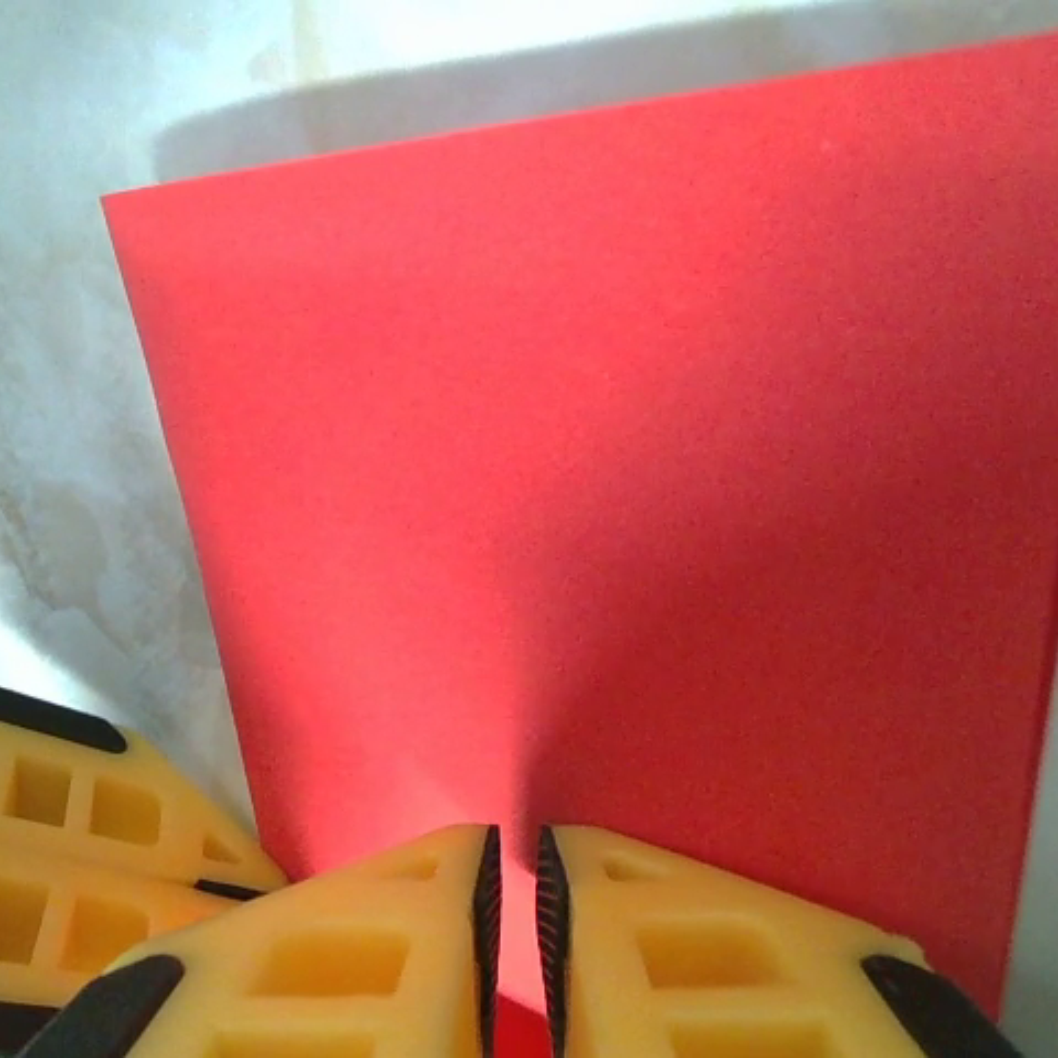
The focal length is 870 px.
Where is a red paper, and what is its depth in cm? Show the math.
Pixel: (631, 450)
Opposite edges: (610, 108), (738, 869)
Apparent size = sqrt((738 - 610)^2 + (869 - 108)^2) = 772 px
Physical size: about 6.4 cm
Depth = focal length * physical size / apparent size = 870 * 6.4 / 772 = 7.2 cm
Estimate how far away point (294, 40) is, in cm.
8.5
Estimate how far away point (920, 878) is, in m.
0.068
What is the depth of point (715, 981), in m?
0.072
